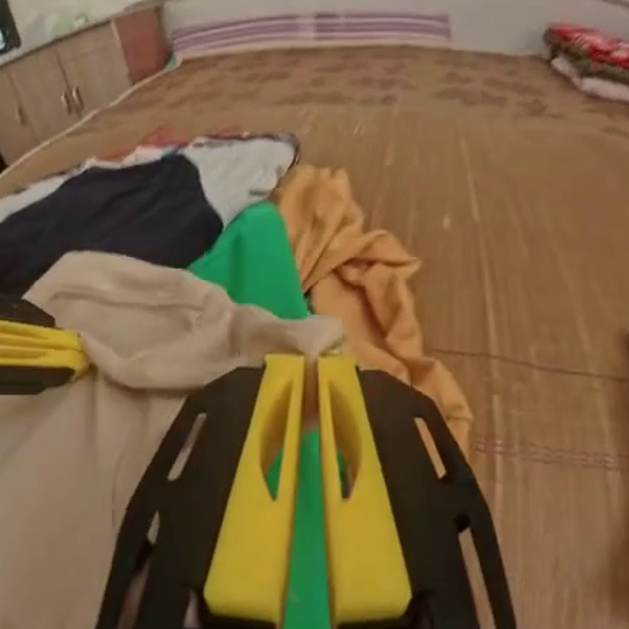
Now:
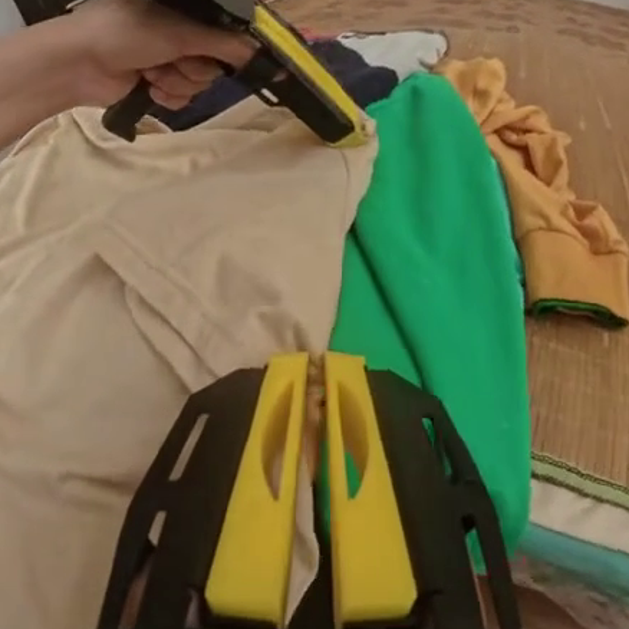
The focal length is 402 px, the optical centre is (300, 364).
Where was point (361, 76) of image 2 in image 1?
[186, 225]
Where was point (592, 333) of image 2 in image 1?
hidden
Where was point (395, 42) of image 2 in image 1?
[239, 157]
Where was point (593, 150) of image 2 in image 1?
[455, 254]
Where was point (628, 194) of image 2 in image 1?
[489, 311]
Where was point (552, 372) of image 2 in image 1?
hidden
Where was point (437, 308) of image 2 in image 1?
hidden
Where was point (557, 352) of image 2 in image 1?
hidden
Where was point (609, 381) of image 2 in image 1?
hidden
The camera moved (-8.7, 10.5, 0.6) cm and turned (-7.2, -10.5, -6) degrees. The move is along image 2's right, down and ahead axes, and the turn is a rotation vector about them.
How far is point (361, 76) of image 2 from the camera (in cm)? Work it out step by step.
Same point in image 1: (186, 225)
Lens distortion: too large to triangulate
Estimated depth ~ 34.8 cm
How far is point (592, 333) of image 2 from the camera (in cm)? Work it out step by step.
Same point in image 1: hidden, so can't triangulate
Estimated depth ~ 24.1 cm
